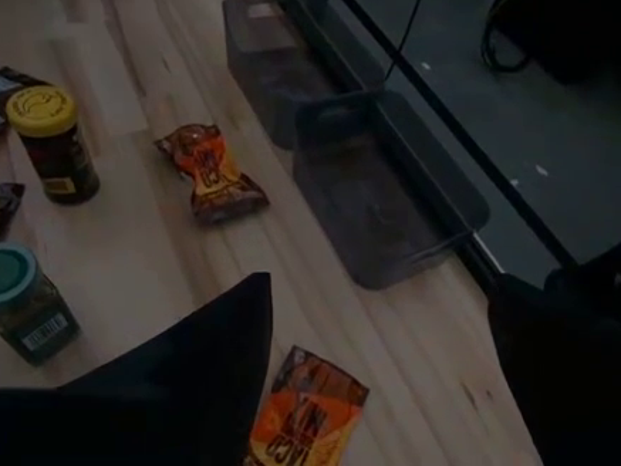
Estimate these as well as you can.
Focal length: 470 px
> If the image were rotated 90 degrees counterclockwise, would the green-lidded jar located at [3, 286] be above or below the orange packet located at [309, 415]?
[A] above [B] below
B
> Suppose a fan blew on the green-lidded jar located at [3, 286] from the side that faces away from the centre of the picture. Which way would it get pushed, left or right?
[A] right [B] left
A
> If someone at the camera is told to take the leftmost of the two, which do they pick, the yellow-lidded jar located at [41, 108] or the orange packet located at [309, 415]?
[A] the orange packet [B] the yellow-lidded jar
B
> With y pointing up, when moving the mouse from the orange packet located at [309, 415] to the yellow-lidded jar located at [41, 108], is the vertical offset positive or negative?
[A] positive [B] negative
A
